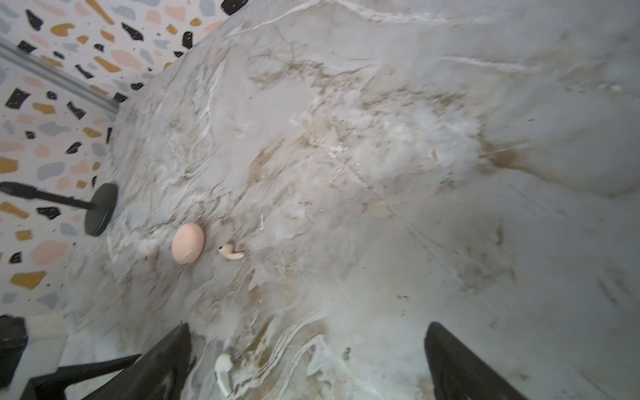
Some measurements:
Estimate the distance that separates pixel (x=423, y=283) and the white earbud at (x=224, y=369). A rough figure will do.
Answer:
20 centimeters
What's the range from the camera to the white earbud at (x=224, y=369)? A rough figure will do.
Answer:
The white earbud at (x=224, y=369) sits about 22 centimeters away.
I'd like to know the distance between pixel (x=565, y=209) and pixel (x=150, y=244). A rough figure will do.
Answer:
approx 48 centimeters
quick check: pixel (x=143, y=201) or pixel (x=264, y=308) closer to cam?
Answer:
The nearer one is pixel (x=264, y=308).
Say the depth of pixel (x=485, y=73). A rough figure will do.
Answer:
The camera is 19 centimeters from pixel (x=485, y=73).
Are the camera and pixel (x=423, y=283) separated by more than 37 centimeters? Answer yes or no.
Answer:
no
Looking at this photo, is pixel (x=565, y=209) or pixel (x=150, y=244) farther from where the picture was taken?
Answer:
Pixel (x=150, y=244) is further away.
